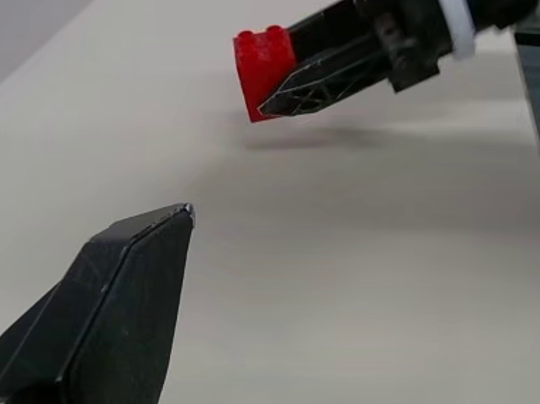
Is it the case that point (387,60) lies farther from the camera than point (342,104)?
no
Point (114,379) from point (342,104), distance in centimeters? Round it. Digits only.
30
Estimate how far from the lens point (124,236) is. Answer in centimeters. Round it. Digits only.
8
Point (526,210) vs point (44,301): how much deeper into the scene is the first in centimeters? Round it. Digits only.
19
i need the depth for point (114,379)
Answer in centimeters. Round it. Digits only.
7
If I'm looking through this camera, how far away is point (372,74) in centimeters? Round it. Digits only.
29
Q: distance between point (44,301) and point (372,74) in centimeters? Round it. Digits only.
24
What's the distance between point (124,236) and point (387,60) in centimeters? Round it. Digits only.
22
